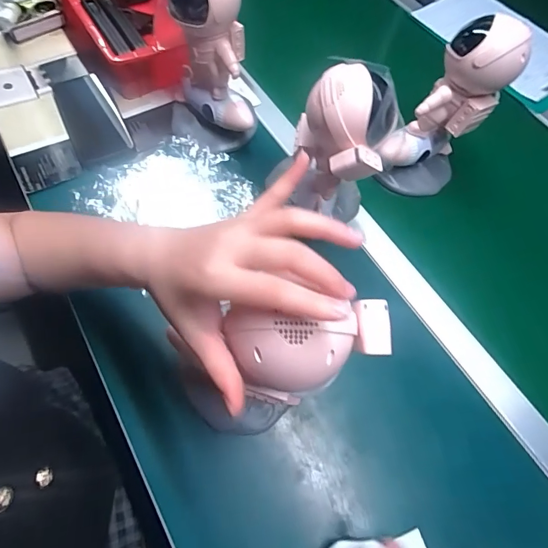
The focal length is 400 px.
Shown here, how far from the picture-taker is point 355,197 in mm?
537

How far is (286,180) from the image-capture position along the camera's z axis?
252 millimetres

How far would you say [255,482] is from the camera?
423mm

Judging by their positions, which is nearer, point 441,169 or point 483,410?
point 483,410

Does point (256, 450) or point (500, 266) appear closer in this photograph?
point (256, 450)

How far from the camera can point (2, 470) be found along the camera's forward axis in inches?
18.57

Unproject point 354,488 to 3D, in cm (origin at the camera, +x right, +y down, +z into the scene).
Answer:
(7.7, 20.4, 43.3)

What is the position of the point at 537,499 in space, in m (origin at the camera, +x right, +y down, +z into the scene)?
(0.261, 0.218, 0.452)

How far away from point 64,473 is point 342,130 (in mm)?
490

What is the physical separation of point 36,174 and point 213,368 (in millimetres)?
409

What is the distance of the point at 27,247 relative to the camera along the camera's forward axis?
0.343m

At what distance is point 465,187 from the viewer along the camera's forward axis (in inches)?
29.32

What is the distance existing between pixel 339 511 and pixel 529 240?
604 mm

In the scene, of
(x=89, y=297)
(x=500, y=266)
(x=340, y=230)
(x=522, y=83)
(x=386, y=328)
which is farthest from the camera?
(x=500, y=266)

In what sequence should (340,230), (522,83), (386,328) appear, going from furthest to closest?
1. (522,83)
2. (386,328)
3. (340,230)

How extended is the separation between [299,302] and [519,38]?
0.382 meters

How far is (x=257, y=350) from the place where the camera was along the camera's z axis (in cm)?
25.1

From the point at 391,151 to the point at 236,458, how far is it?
41.1cm

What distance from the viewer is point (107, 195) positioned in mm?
504

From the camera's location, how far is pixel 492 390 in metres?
0.489

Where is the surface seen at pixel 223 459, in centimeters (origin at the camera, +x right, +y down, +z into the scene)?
(-5.3, 17.8, 42.6)

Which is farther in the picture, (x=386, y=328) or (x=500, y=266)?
(x=500, y=266)
